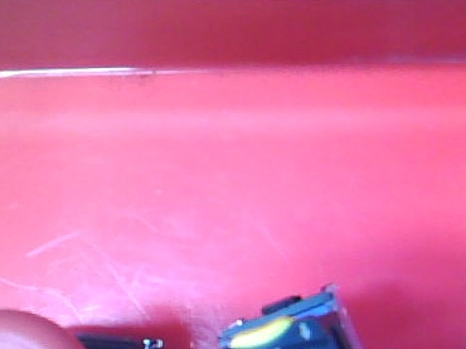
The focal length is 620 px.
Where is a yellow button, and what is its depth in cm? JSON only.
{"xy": [248, 339], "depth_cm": 11.3}
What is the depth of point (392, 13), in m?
0.18
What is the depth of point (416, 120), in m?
0.20
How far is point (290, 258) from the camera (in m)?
0.20
